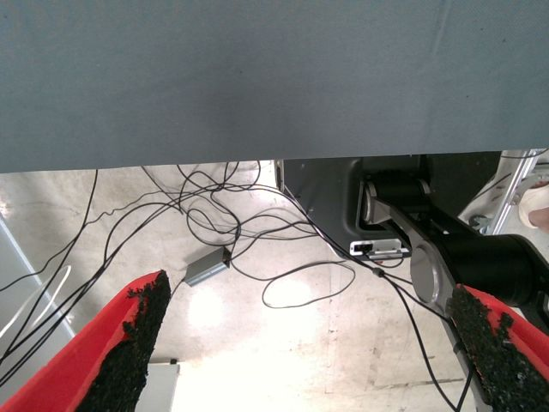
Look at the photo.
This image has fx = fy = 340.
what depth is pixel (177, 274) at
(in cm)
Estimated at 148.4 cm.

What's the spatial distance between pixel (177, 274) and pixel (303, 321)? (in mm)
Around 682 mm.

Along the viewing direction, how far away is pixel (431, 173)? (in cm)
That's 88.8 cm.

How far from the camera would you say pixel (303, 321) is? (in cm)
I'd estimate 170.9 cm.

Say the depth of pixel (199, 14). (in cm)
The depth is 19.7 cm.

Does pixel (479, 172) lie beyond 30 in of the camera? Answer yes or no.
Yes.

